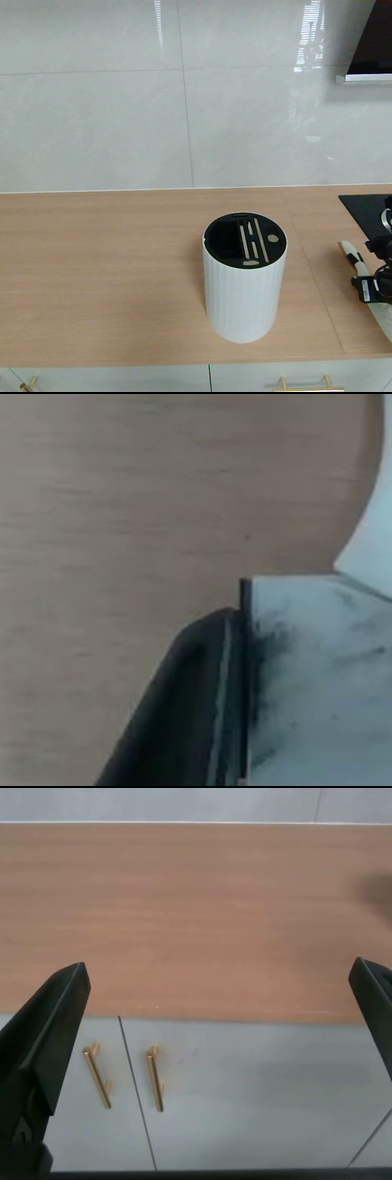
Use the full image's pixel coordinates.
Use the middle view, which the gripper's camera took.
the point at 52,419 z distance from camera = 162 mm
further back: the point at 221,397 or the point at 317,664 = The point at 221,397
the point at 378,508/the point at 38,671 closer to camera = The point at 378,508
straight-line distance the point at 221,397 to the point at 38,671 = 62 mm
